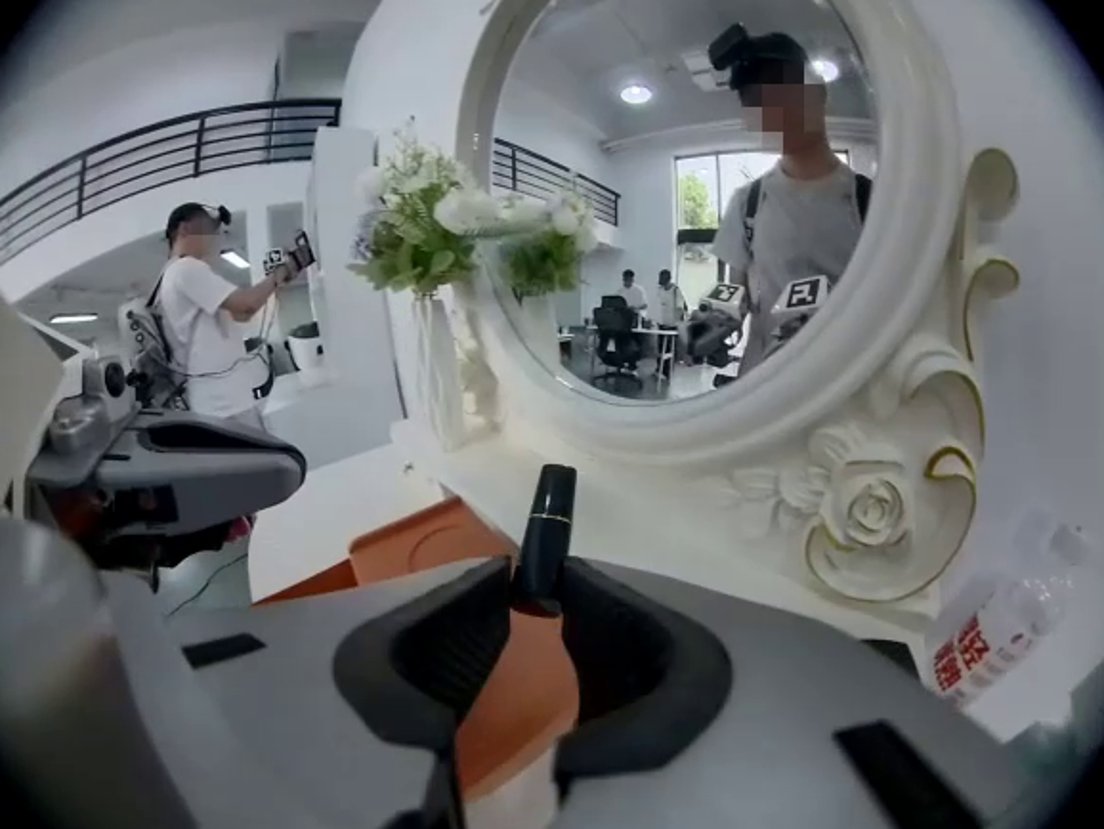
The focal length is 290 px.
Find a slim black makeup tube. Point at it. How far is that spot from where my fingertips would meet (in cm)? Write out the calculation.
Where the fingertips would meet: pixel (524, 554), depth ≈ 10.7 cm
Slim black makeup tube: pixel (549, 528), depth ≈ 12.3 cm
Forward = object depth - fingertip depth = 12.3 - 10.7 = 1.6 cm
Right of the fingertips ≈ 1.0 cm
Down from the fingertips ≈ -0.4 cm
Straight-line distance = √(forward² + right² + down²) = √(1.6² + 1.0² + (-0.4)²) = 1.9 cm
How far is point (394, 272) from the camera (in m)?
0.311
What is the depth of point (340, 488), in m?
0.473
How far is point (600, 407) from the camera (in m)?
0.297
